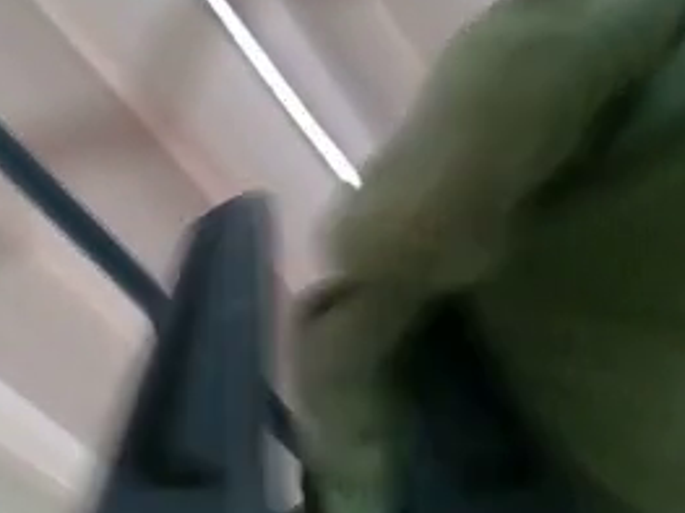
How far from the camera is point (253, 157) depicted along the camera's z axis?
2.520 ft

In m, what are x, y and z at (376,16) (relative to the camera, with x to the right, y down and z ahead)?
(0.026, -0.206, 0.744)

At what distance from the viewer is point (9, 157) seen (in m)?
0.42

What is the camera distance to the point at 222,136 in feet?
2.46

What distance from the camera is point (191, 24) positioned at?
0.67m

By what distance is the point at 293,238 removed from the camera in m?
0.85

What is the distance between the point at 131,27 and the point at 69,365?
0.35 m

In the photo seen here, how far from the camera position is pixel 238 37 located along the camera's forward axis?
685 millimetres

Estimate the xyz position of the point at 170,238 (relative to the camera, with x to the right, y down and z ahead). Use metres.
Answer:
(-0.164, -0.018, 0.791)

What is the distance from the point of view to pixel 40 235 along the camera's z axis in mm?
758

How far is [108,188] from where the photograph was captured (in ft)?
2.42

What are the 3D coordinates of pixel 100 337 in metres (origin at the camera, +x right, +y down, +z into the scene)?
(-0.244, 0.081, 0.830)

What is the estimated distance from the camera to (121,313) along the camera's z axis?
0.83 meters
